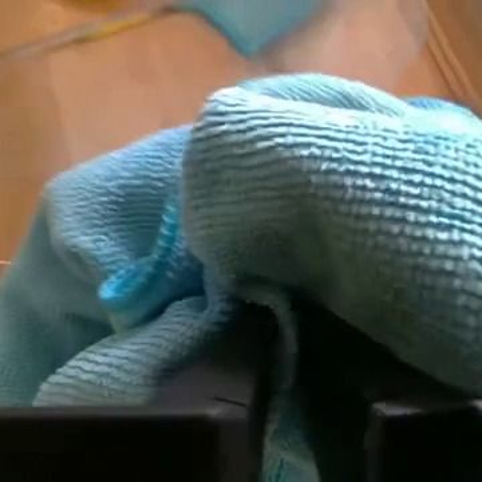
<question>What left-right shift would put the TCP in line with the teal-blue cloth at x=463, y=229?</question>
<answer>right by 0.9 inches</answer>
